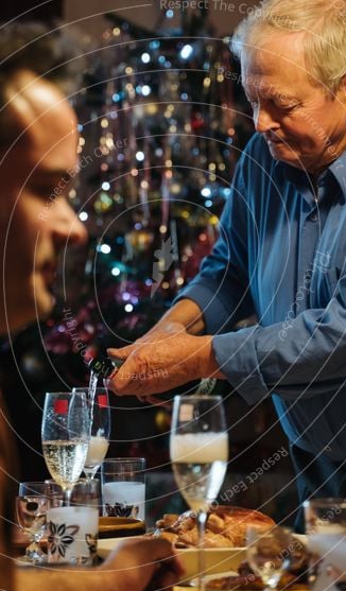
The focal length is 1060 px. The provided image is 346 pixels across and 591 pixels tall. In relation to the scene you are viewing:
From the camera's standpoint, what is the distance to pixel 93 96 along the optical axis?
488 cm

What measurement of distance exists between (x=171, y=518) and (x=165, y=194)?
302 cm

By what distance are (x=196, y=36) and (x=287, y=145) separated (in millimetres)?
2275

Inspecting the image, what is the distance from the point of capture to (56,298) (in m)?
4.60

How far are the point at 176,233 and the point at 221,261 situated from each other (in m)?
2.01

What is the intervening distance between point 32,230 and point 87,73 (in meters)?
2.95

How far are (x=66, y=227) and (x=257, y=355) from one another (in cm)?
198

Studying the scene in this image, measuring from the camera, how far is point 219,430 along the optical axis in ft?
4.40

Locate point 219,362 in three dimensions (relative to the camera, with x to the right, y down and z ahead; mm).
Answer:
(89, 129, 2040)

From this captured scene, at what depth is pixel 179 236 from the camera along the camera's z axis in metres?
4.68

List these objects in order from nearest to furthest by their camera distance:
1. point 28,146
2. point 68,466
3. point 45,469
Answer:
point 28,146, point 68,466, point 45,469

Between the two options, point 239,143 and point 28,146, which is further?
point 239,143

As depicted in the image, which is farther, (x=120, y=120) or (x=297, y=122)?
(x=120, y=120)

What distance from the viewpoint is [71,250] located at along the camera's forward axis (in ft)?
16.1

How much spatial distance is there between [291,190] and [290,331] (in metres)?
0.51

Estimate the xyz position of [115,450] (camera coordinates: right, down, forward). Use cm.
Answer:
(-25, 68, 464)

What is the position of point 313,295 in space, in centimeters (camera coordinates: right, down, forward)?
(30, 0, 229)

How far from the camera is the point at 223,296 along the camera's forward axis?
262 cm

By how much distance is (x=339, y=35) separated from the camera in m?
2.21

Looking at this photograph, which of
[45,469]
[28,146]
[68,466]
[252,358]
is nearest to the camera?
[28,146]

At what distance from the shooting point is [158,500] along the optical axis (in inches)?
191

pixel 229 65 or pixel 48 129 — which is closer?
pixel 48 129

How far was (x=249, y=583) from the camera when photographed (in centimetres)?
130
